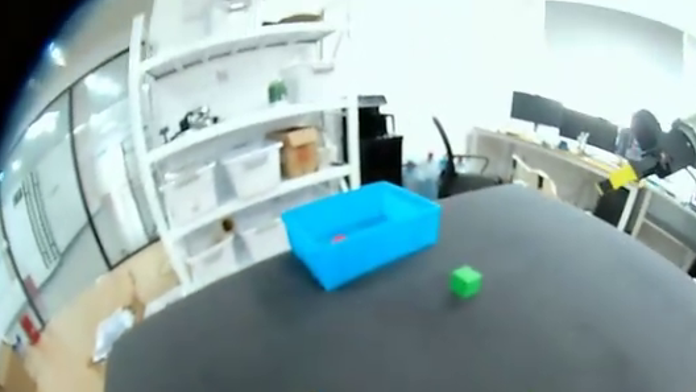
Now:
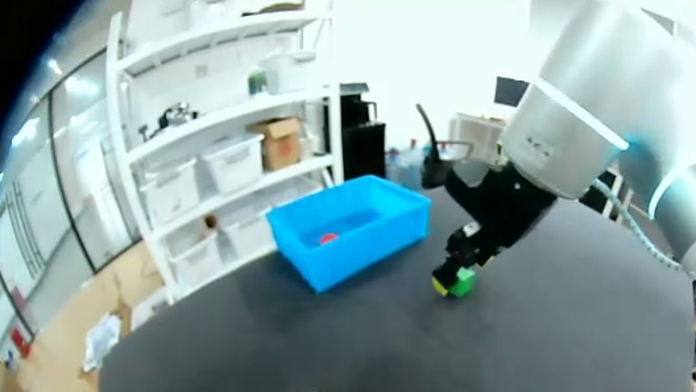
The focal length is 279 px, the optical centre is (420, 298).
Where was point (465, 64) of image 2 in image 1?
[482, 77]
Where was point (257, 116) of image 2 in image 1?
[277, 124]
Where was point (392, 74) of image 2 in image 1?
[409, 87]
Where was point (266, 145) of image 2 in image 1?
[285, 153]
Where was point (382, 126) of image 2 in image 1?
[400, 138]
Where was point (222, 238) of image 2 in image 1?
[238, 242]
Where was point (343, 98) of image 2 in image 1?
[361, 109]
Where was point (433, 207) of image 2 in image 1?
[443, 214]
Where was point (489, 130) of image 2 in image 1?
[505, 144]
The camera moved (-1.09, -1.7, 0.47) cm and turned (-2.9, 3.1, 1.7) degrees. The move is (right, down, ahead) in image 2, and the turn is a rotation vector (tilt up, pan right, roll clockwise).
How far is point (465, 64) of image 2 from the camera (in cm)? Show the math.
Same point in image 1: (482, 77)
Lens distortion: too large to triangulate
Depth by eye ≈ 207.6 cm
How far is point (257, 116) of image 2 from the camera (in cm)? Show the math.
Same point in image 1: (277, 124)
Lens distortion: too large to triangulate
Depth by eye ≈ 122.3 cm
